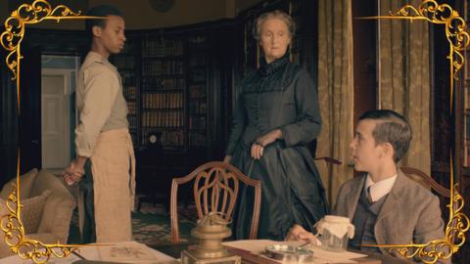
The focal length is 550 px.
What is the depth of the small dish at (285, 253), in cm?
142.0
